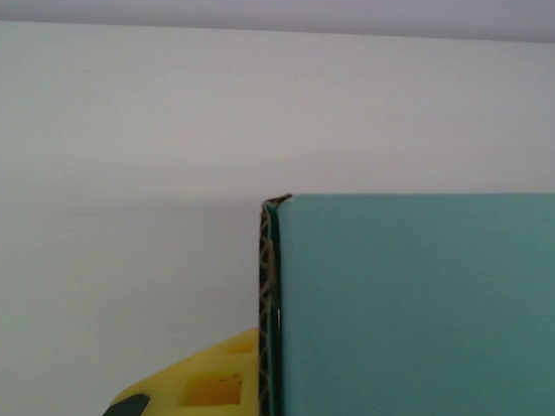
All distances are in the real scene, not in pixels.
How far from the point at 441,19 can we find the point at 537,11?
148 millimetres

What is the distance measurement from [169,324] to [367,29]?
492 mm

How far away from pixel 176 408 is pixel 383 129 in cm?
38.1

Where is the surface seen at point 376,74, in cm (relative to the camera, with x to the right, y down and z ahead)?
(11.8, -16.0, 47.0)

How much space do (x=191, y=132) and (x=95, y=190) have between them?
99 millimetres

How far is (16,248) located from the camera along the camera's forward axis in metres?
0.249

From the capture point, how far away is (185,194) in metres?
0.302

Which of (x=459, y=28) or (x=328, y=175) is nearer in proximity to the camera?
(x=328, y=175)

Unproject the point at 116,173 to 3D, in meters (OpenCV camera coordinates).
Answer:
(-0.124, -0.026, 0.302)

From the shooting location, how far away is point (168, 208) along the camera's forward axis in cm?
29.1

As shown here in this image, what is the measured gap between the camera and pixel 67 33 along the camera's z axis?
1.334 ft

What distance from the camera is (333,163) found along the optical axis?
35.5 cm

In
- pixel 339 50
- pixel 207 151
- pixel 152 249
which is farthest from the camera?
pixel 339 50

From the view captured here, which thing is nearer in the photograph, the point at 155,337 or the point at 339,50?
the point at 155,337

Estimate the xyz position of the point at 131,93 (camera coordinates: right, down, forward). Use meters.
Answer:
(-0.137, -0.108, 0.366)

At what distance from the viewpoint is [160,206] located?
29.1cm

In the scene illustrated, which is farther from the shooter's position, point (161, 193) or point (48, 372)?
point (161, 193)

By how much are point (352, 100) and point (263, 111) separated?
10.5cm

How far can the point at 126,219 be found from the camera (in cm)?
27.8

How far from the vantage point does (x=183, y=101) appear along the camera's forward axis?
37.2 cm

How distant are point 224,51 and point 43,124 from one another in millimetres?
208

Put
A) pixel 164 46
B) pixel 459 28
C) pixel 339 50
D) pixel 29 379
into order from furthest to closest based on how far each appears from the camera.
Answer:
pixel 459 28
pixel 339 50
pixel 164 46
pixel 29 379

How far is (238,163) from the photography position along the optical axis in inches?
13.11
